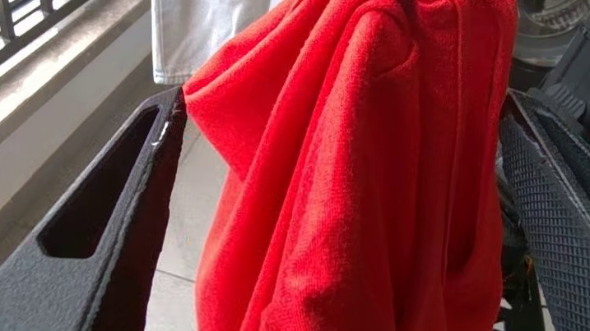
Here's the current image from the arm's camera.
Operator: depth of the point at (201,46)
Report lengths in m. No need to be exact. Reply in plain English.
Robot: The distance between the lens and the point at (201,46) is 0.91 m.
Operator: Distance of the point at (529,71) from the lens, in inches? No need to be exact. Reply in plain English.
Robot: The distance from the camera to the point at (529,71) is 57 in.
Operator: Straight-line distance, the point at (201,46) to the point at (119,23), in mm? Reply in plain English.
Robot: A string stretched from the point at (201,46) to the point at (119,23) would measure 491 mm.
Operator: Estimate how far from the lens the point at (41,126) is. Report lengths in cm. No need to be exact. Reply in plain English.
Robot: The point at (41,126) sits 111 cm from the camera.
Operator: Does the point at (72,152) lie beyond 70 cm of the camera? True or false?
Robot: True.
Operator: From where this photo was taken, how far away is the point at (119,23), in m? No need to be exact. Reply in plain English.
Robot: The point at (119,23) sits 1.29 m from the camera.
